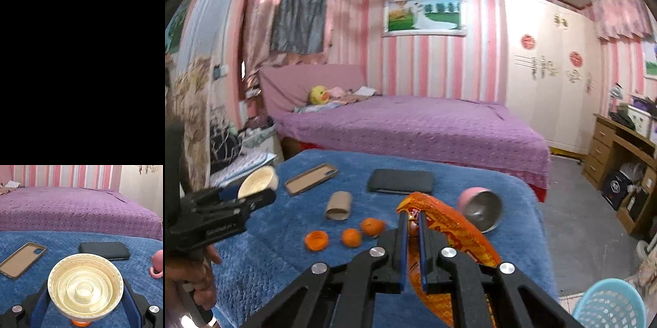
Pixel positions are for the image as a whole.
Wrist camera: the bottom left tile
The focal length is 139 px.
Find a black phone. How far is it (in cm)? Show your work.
Pixel: (104, 251)
Opposite edges: (78, 251), (129, 251)
Size in pixels = 129 - 78 = 51 px
Physical size ~ 16.2 cm
Distance = focal length * physical size / size in pixels = 139 * 16.2 / 51 = 44.2 cm
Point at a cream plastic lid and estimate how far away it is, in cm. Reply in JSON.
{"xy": [85, 290], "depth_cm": 10.7}
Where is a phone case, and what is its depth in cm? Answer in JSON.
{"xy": [22, 260], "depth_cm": 35.4}
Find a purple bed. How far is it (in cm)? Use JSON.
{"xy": [58, 210], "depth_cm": 99.4}
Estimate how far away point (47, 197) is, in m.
1.292
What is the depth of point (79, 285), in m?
0.109
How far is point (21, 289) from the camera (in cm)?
27.2
